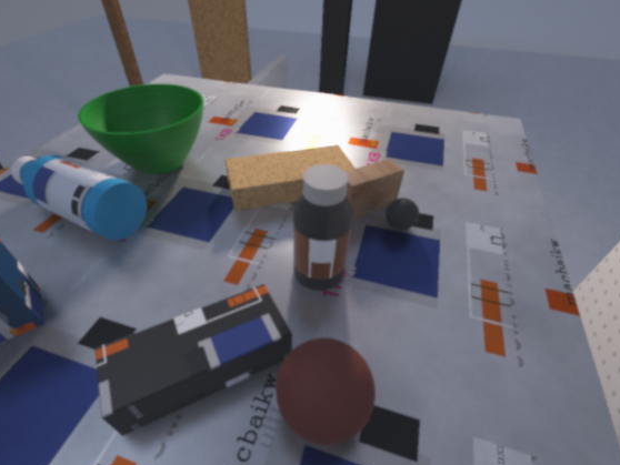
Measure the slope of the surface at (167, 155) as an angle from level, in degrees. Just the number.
60
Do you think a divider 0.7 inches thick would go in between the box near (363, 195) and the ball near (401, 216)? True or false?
False.
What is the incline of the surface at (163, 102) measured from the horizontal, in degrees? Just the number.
67
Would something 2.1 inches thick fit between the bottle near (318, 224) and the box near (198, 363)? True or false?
False.
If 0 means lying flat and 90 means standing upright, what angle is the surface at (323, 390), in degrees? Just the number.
24
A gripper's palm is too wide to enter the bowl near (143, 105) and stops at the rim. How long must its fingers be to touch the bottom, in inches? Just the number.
2.6
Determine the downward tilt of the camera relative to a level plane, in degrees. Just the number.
43
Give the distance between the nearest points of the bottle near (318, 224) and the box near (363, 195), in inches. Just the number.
2.0
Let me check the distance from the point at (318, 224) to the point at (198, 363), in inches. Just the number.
4.6
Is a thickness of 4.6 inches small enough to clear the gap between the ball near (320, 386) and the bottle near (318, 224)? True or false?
False.
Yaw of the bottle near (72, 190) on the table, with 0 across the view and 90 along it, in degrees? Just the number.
27
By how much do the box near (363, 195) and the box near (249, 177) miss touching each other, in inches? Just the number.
0.5
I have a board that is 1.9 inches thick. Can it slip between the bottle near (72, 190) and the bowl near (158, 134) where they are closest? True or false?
False.
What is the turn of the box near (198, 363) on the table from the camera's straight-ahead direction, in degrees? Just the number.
60
